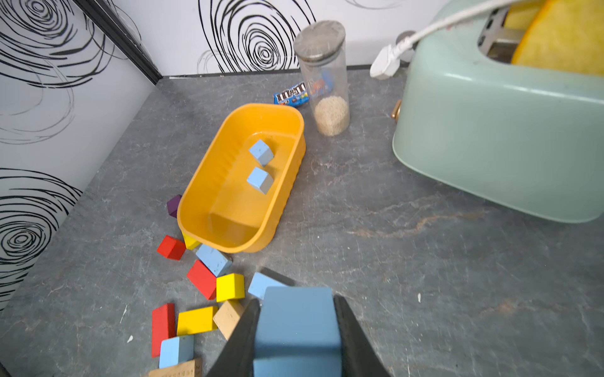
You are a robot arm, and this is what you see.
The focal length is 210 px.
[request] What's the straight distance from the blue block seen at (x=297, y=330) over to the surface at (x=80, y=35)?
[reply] About 0.849 meters apart.
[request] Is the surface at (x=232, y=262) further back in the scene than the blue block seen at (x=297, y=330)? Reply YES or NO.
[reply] YES
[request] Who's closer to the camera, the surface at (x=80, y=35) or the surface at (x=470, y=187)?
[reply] The surface at (x=470, y=187), by the look of it.
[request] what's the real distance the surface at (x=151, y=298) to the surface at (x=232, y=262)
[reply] About 0.158 meters.
